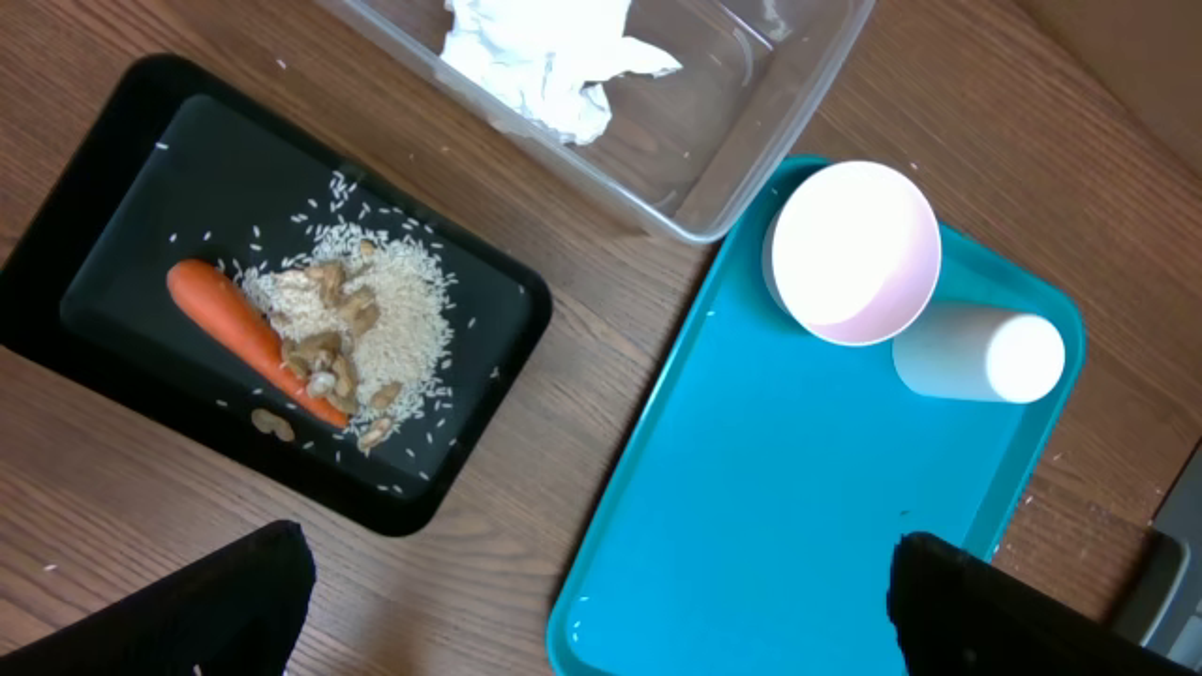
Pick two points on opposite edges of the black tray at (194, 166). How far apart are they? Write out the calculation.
Physical span ≈ 19.9 cm
Edges: (190, 436), (355, 165)
Apparent span = √((355 - 190)² + (436 - 165)²) = 317 px
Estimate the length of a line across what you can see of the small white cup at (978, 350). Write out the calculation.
Physical span ≈ 6.1 cm
Edges: (974, 398), (983, 307)
Apparent span = √((983 - 974)² + (398 - 307)²) = 91 px
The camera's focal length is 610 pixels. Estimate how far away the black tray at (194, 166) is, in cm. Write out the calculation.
Distance = focal length × physical span / apparent span = 610 × 19.9 / 317 = 38.3 cm
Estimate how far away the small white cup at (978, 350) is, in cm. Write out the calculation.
Distance = focal length × physical span / apparent span = 610 × 6.1 / 91 = 40.9 cm
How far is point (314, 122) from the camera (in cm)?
38.2
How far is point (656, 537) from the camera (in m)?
0.440
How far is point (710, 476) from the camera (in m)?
0.443
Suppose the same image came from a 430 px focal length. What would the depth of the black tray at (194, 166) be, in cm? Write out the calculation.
Distance = focal length × physical span / apparent span = 430 × 19.9 / 317 = 27.0 cm
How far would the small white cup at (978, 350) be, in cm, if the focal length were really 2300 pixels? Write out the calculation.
Distance = focal length × physical span / apparent span = 2300 × 6.1 / 91 = 154.2 cm
